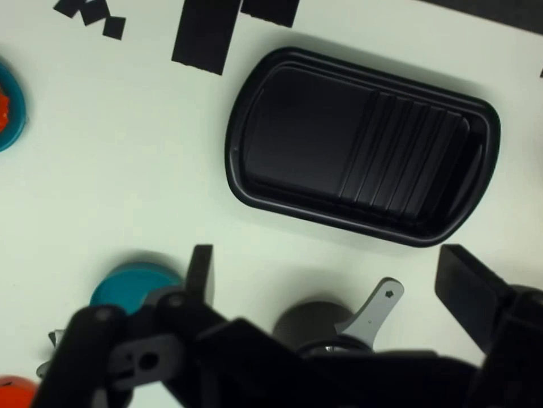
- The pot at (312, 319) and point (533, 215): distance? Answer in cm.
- approx. 26.0 cm
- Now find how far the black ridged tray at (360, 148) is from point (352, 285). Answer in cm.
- approx. 16.0 cm
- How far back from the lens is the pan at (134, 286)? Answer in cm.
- approx. 45.7 cm
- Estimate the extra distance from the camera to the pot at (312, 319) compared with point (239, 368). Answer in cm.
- approx. 35.7 cm
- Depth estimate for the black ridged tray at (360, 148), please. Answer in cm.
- approx. 42.2 cm
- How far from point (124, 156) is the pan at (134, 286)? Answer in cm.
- approx. 14.7 cm
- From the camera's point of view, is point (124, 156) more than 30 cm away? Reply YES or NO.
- YES
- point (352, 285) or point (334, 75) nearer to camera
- point (334, 75)
